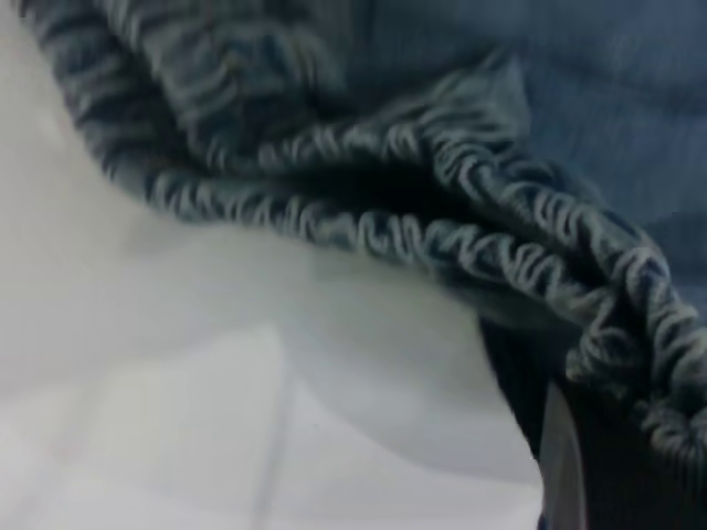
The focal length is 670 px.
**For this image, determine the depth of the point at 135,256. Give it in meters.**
It's roughly 0.179m from the lens.

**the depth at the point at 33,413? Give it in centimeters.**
Around 17.7cm.

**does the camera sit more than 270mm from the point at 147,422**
No.

